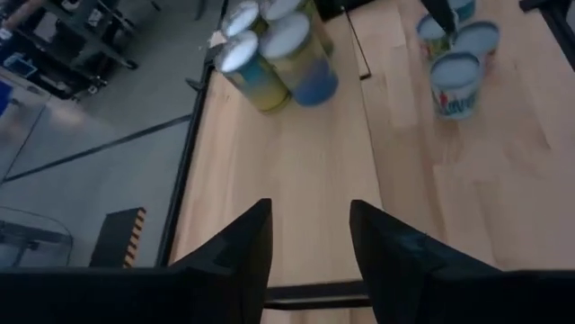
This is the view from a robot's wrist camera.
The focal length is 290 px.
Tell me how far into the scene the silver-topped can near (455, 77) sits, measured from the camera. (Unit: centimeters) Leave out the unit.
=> 39.3
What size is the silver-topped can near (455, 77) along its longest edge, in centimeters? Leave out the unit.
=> 9.6
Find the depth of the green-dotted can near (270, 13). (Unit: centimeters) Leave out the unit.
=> 36.7
